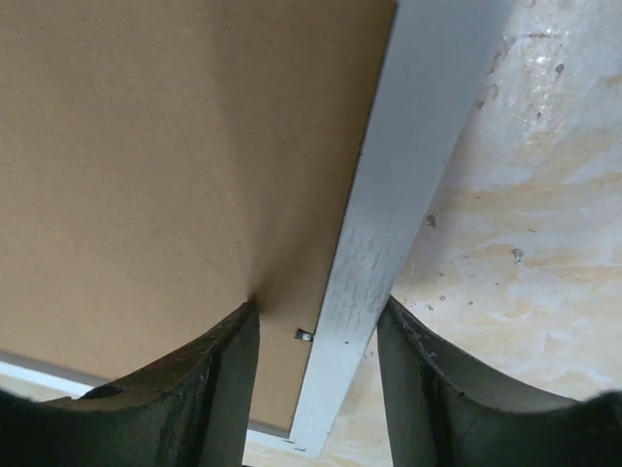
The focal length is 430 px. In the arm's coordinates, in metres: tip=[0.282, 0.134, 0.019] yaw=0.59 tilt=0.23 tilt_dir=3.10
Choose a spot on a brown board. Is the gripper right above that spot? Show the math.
Brown board: at (134, 129)
Where the gripper would land: (316, 297)
Offset right in the image ≈ -0.052 m
Offset up in the image ≈ 0.058 m
Image right, in the arm's axes = (cos(yaw), sin(yaw)) = (cos(0.59), sin(0.59)) = (0.831, 0.556)
Image up, in the arm's axes = (-sin(yaw), cos(yaw)) = (-0.556, 0.831)
Move = offset right * image right + offset up * image up = -0.052 * (0.831, 0.556) + 0.058 * (-0.556, 0.831) = (-0.075, 0.019) m
Goal = tip + move = (0.282, 0.134) + (-0.075, 0.019) = (0.207, 0.153) m
Length of the move = sqrt((-0.075)^2 + 0.019^2) = 0.077 m
Lined up (within 0.02 m)? 0.077 >= 0.02, so no
